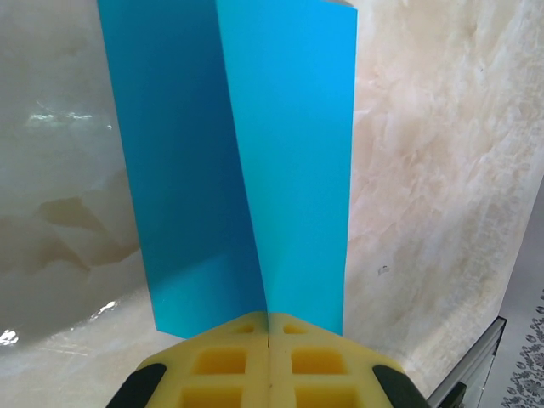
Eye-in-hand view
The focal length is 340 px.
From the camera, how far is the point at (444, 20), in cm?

17.5 centimetres

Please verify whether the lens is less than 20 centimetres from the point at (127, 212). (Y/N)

Y

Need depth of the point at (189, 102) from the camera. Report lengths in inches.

3.4 inches

